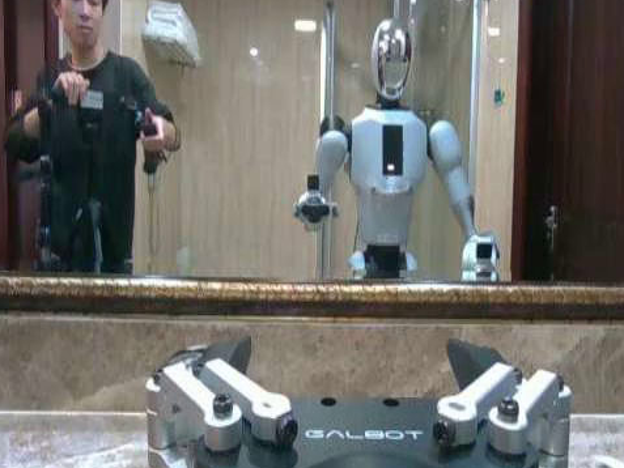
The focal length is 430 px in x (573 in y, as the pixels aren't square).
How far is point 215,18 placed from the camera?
8.923 ft

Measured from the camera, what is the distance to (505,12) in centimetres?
196.4

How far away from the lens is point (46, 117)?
4.513 feet

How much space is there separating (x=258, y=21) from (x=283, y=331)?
234.4 cm

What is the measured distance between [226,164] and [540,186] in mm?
1804

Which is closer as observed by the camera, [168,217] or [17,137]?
[17,137]

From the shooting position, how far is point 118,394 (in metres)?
0.727

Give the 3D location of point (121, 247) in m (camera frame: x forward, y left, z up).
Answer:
(1.532, 0.679, -0.035)

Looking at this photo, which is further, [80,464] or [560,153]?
[560,153]

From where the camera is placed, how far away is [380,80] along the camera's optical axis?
1409 mm

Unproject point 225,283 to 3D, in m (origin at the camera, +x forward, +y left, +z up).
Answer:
(0.721, 0.144, -0.061)

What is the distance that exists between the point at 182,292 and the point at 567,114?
1541 mm

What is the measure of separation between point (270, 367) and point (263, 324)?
0.182 ft

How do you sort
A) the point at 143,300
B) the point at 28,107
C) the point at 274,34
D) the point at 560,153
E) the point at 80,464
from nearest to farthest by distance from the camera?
the point at 80,464
the point at 143,300
the point at 28,107
the point at 560,153
the point at 274,34

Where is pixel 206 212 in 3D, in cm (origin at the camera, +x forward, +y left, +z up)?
(267.1, 65.9, 10.5)

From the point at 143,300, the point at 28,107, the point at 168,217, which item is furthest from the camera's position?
the point at 168,217

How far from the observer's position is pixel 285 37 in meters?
2.730

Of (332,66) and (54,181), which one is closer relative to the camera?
(54,181)

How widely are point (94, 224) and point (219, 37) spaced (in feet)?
5.313

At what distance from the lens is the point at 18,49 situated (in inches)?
74.44

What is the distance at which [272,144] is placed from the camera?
2.724 metres

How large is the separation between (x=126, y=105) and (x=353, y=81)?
153.5cm

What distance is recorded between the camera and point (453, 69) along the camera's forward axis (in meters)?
2.547
